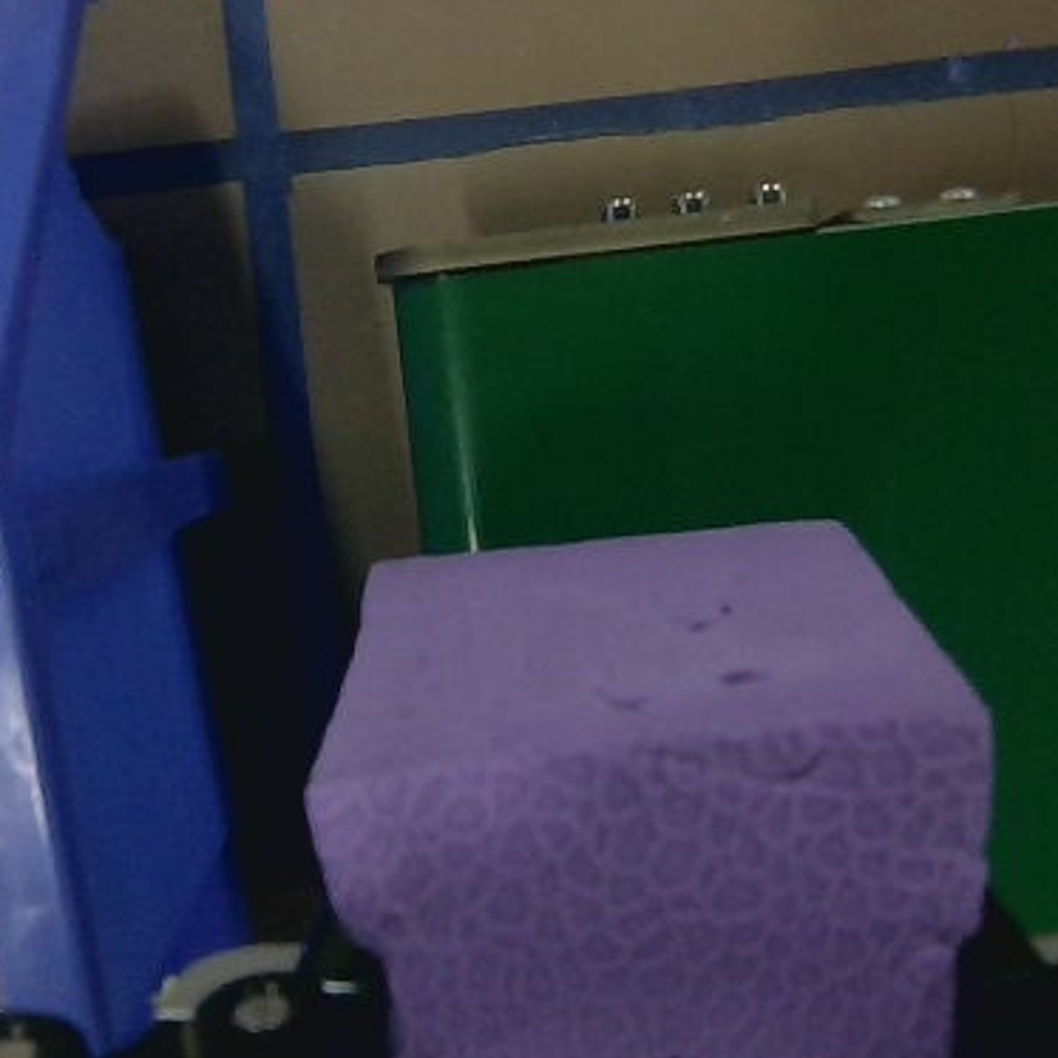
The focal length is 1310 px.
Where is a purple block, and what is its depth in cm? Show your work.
Location: (653, 792)
Endpoints: (310, 799), (988, 799)
Size in pixels = 988 - 310 = 678 px
Actual size ≈ 5.9 cm
Depth = focal length * actual size / size in pixels = 1310 * 5.9 / 678 = 11.4 cm
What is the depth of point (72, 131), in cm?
31.1
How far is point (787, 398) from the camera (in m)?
0.241
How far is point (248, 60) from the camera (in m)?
0.311
